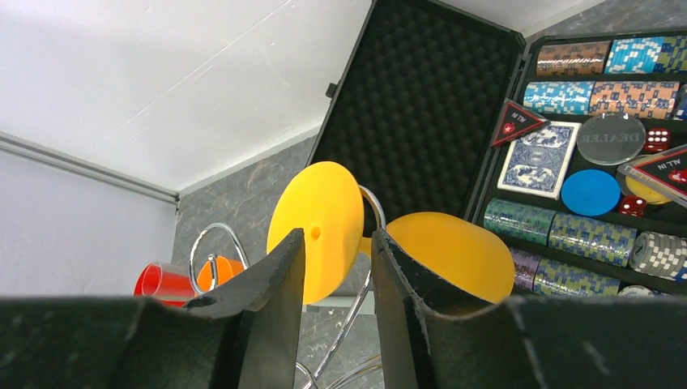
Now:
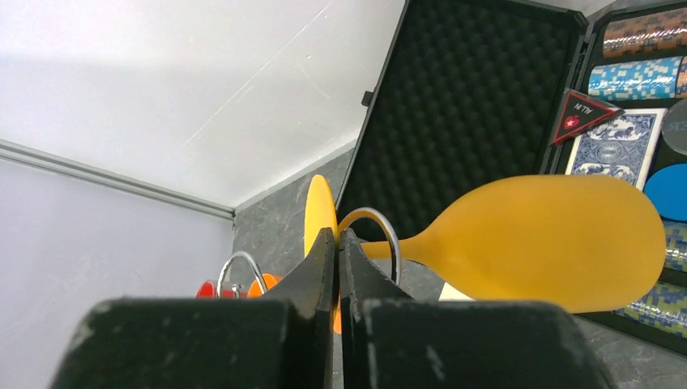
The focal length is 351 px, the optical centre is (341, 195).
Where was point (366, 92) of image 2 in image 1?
[331, 84]
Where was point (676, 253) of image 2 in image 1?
[581, 241]
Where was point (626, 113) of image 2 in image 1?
[551, 124]
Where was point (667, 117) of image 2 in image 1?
[581, 131]
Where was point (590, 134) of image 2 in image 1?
[523, 140]
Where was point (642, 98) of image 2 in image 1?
[564, 113]
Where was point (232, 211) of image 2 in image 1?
[175, 195]
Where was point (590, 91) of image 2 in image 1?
[525, 103]
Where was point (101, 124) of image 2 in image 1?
[31, 90]
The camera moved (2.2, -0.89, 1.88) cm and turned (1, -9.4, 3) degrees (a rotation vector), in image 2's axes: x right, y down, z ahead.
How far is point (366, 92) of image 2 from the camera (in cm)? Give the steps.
In image 1: (331, 84)
Lens distortion: small
Without the rotation = (331, 84) rotated by (-1, 9.4, -3) degrees = (383, 89)
Parallax in x = 383 - 366 = 17 px
Pixels from centre = 383 - 341 = 42 px
Depth = (focal length * move right - pixels from centre * move ahead) / parallax = (351 * 2.2 - 42 * 1.88) / 17 = (772.2 - 78.96) / 17 = 693.24 / 17 = 40.8 cm
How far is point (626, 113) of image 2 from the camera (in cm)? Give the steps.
In image 1: (551, 124)
Lens distortion: small
Without the rotation = (551, 124) rotated by (-1, 9.4, -3) degrees = (633, 108)
Parallax in x = 633 - 626 = 7 px, too small to triangulate
Depth by eye ~ 33.7 cm
